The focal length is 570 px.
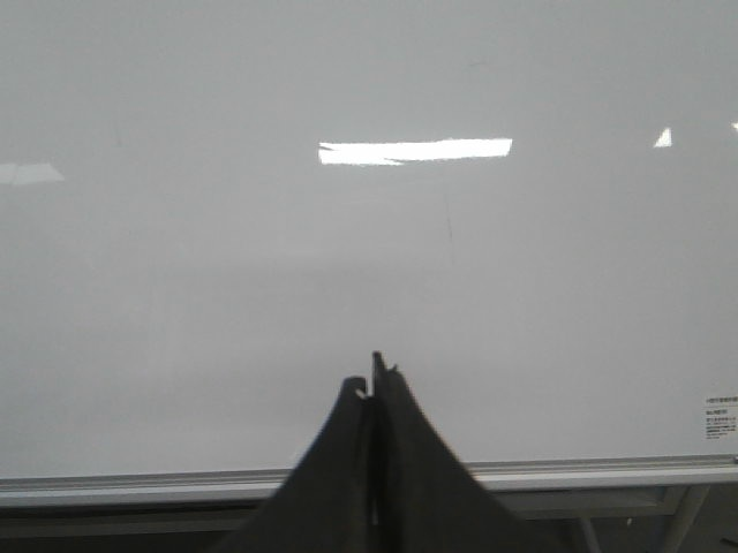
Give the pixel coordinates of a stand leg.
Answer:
(683, 521)

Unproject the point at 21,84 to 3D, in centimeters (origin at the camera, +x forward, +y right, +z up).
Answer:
(34.5, -20.7, 10.8)

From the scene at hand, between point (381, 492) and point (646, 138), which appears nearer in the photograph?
point (381, 492)

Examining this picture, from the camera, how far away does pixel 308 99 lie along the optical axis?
13.44 inches

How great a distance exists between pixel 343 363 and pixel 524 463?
14.0cm

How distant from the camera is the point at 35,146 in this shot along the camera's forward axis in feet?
1.14

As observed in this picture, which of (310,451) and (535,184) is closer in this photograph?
(310,451)

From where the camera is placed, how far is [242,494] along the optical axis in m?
0.37

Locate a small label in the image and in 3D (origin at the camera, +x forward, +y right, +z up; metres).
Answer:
(717,415), at (0.362, 0.223, -0.096)

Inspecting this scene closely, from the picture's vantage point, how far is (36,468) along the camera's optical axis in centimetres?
36.7

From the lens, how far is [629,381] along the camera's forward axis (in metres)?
0.36

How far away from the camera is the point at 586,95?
1.113 ft

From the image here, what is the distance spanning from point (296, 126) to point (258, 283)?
99mm

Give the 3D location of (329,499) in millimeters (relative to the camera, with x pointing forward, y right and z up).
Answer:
(72, -5, -30)

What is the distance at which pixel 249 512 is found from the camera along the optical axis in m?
0.41

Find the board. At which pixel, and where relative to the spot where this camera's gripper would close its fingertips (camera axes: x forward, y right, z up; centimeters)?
(369, 229), offset (23.0, 0.0, 5.2)

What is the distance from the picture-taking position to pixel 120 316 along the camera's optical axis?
35.3 cm

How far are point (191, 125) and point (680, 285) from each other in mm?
312

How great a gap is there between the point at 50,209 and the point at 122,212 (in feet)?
0.14

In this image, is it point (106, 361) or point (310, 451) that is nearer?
point (310, 451)
